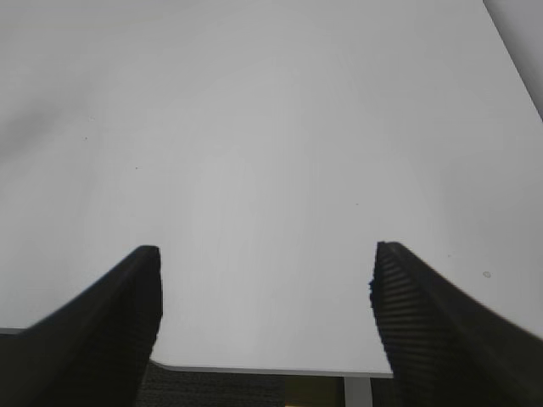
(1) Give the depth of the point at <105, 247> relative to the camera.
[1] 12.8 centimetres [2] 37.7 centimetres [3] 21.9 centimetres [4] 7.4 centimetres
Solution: 2
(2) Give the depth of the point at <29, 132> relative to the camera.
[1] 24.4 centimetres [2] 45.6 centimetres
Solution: 2
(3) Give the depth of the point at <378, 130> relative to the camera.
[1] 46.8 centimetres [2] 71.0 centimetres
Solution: 1
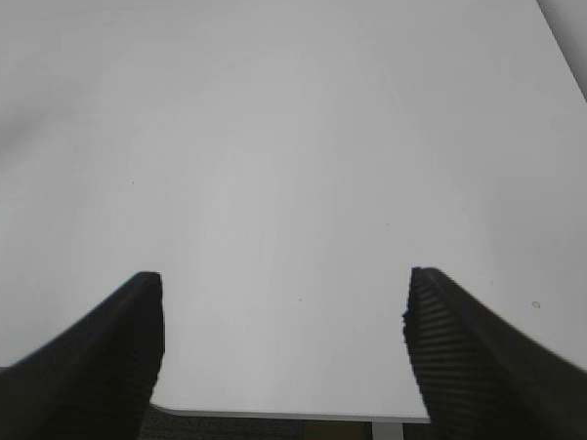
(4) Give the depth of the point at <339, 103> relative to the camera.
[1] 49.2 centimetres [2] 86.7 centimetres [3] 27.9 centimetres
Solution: 1
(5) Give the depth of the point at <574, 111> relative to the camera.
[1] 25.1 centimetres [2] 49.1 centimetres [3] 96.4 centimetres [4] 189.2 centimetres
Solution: 2
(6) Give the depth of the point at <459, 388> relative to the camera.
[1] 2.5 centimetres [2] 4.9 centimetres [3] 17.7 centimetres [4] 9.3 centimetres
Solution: 4
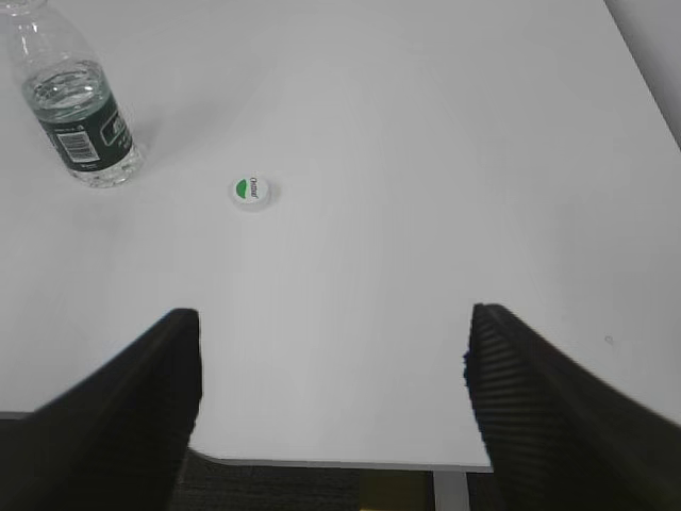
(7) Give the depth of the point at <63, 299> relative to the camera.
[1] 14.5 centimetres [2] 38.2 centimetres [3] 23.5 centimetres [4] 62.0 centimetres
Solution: 2
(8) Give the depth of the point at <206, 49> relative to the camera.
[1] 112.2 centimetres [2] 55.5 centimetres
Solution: 2
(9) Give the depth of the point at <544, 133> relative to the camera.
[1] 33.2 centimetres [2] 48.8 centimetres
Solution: 2
